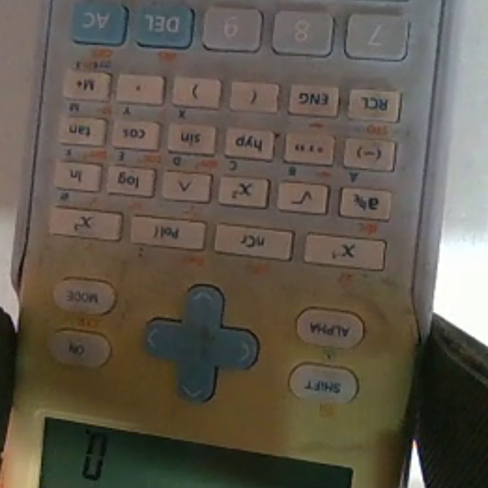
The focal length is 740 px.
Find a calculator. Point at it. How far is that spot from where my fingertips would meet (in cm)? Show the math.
Where the fingertips would meet: at (212, 327), depth ≈ 14.9 cm
Calculator: at (234, 141), depth ≈ 12.2 cm
Ahead = object depth − fingertip depth = 12.2 − 14.9 = -2.7 cm
Right of the fingertips ≈ 0.4 cm
Down from the fingertips ≈ -3.4 cm
Distance = √(ahead² + right² + down²) = √((-2.7)² + 0.4² + (-3.4)²) = 4.4 cm
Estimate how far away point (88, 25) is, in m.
0.129
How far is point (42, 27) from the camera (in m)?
0.132
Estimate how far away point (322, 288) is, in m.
0.120
